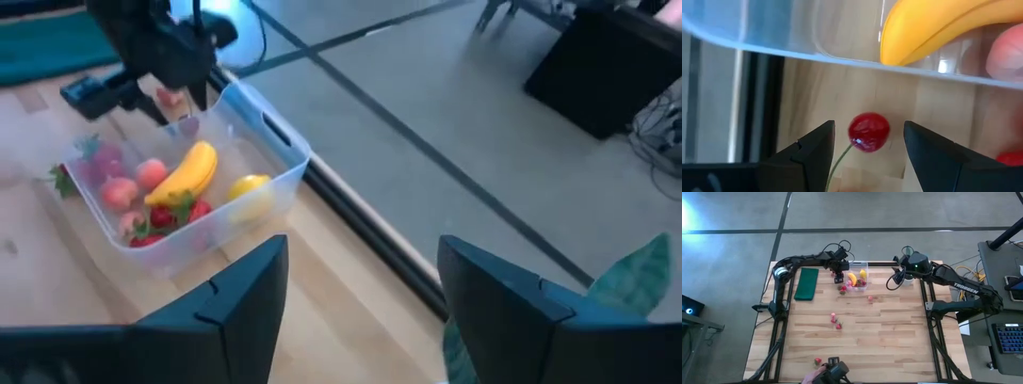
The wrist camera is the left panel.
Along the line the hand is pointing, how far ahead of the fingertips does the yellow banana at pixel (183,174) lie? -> Roughly 9.9 inches.
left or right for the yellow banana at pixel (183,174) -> From what I can see, left.
